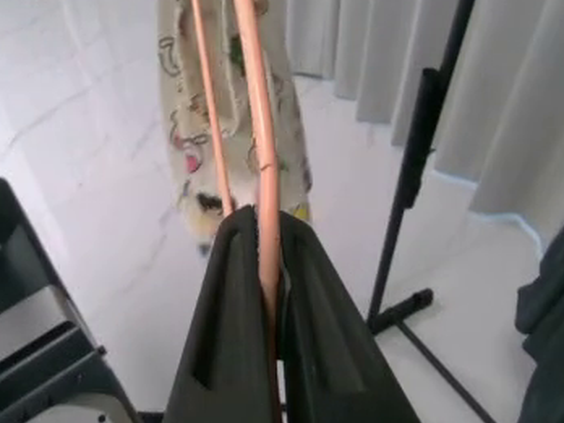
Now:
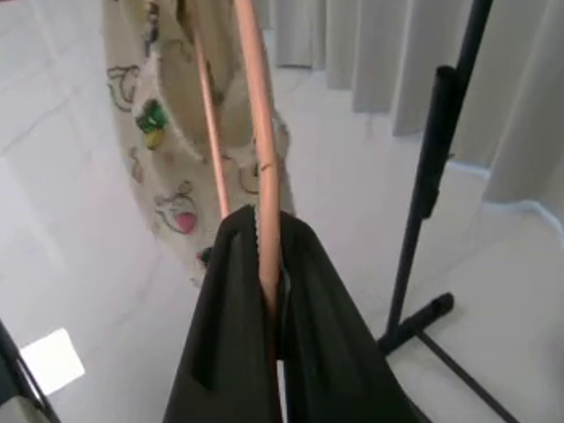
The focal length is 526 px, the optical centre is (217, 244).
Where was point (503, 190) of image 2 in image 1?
[487, 202]
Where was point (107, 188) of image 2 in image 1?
[120, 171]
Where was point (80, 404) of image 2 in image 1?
hidden
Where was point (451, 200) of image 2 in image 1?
[438, 207]
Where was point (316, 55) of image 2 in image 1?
[327, 66]
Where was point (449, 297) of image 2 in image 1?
[429, 292]
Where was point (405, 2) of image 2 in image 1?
[411, 21]
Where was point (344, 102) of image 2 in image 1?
[349, 111]
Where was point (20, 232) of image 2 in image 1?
[35, 204]
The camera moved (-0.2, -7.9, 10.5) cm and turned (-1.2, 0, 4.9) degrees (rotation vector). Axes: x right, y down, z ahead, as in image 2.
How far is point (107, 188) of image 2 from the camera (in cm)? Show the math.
In image 1: (120, 171)
Lens distortion: small
With the camera's turn undone = (120, 171) rotated by (1.2, 0, -4.9) degrees = (113, 168)
Shift in y = 168 - 188 = -20 px
Pixels from centre = 168 - 244 = -76 px
Depth = (focal length · move down - pixels from centre · move ahead) / shift = (526 · (-7.9) - (-76) · 10.5) / (-20) = (-4155.4 - (-798)) / (-20) = -3357.4 / (-20) = 167.9 cm
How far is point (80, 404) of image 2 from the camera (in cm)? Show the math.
In image 1: hidden, so can't triangulate
Estimated depth ≈ 125.4 cm
